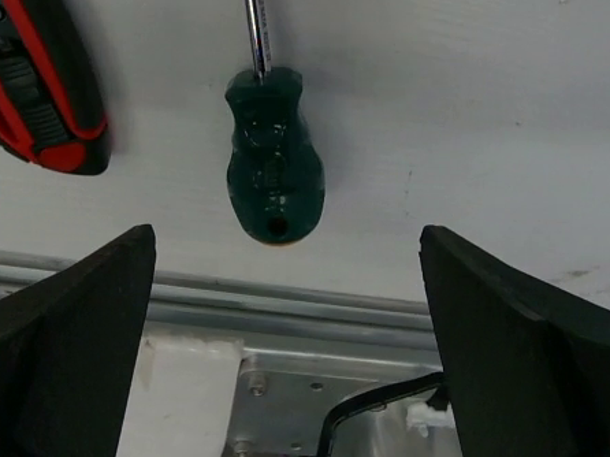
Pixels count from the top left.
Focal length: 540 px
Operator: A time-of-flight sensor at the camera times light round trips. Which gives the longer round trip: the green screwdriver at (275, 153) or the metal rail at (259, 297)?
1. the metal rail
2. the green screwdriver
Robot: 1. the metal rail
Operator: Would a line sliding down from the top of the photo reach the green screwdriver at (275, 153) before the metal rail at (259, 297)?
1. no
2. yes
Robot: 2. yes
